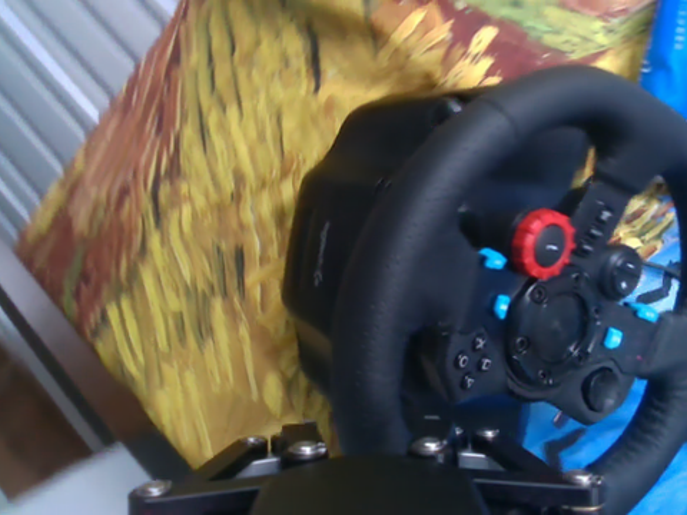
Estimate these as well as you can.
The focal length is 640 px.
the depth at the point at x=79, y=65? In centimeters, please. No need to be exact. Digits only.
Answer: 62
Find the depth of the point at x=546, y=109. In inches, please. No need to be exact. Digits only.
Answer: 11
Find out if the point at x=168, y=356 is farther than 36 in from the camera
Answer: nope
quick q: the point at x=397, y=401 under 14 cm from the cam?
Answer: nope
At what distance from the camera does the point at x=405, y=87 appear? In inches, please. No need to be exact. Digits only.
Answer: 21
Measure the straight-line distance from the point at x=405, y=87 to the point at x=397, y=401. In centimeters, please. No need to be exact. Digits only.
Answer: 31
